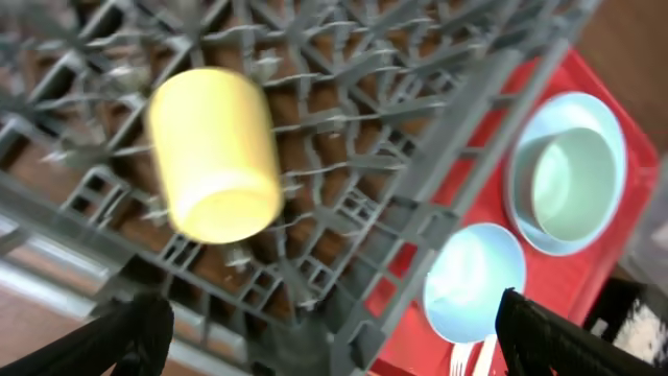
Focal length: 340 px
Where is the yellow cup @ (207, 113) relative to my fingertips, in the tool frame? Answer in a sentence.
Move 6.7 cm to the left, 2.9 cm up and 10.7 cm forward.
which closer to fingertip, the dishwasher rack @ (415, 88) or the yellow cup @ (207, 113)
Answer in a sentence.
Go with the yellow cup.
